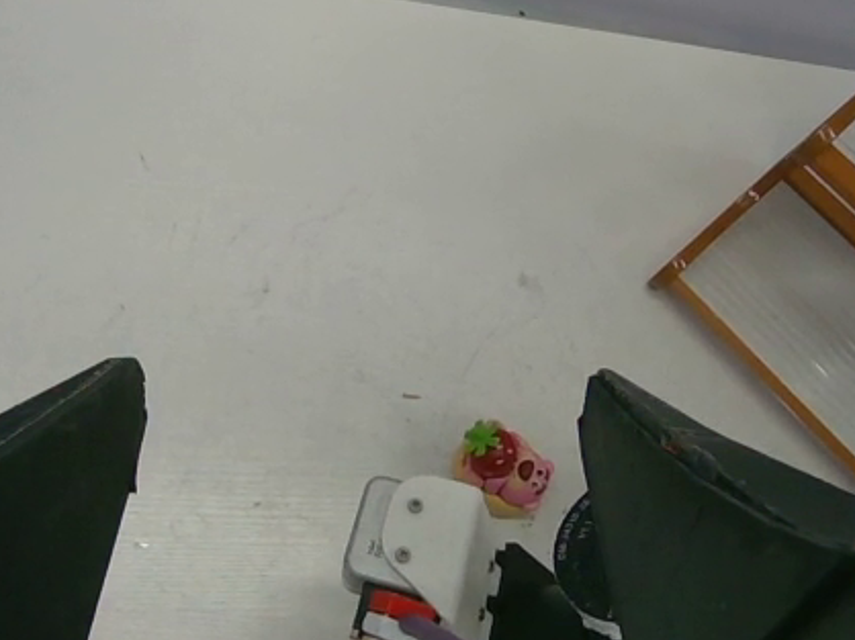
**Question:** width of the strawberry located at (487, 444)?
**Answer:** Roughly 3.3 cm.

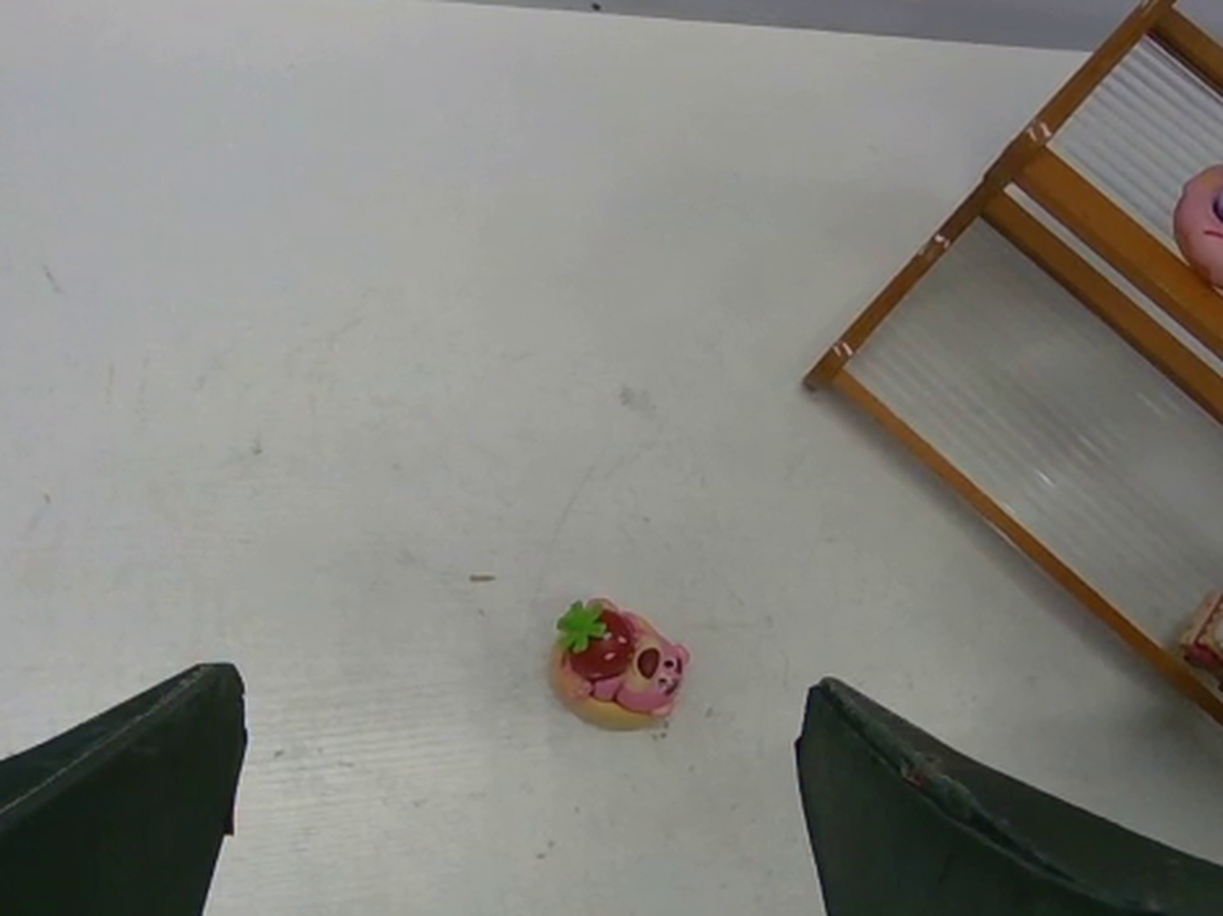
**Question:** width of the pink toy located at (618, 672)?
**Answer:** Roughly 6.0 cm.

